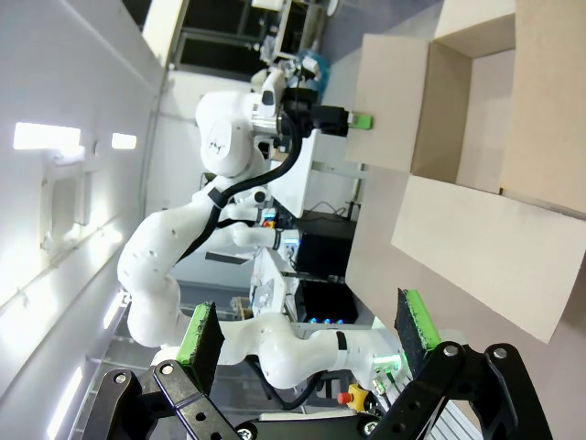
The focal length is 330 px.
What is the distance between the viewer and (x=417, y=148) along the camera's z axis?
47.1cm

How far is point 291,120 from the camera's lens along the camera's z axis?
1.812 feet

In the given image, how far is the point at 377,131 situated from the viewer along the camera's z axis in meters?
0.534

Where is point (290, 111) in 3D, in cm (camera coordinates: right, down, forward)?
(0.5, -20.5, 55.2)

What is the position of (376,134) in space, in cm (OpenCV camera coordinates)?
(15.1, -16.2, 53.7)

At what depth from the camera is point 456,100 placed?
46.9 cm

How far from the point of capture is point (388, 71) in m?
0.503

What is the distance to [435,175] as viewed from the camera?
1.624 feet

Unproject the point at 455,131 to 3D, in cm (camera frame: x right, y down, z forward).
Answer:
(27.4, -16.1, 48.3)

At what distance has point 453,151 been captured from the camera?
0.491 m

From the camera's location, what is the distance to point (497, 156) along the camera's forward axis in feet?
1.369

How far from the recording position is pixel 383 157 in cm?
52.3
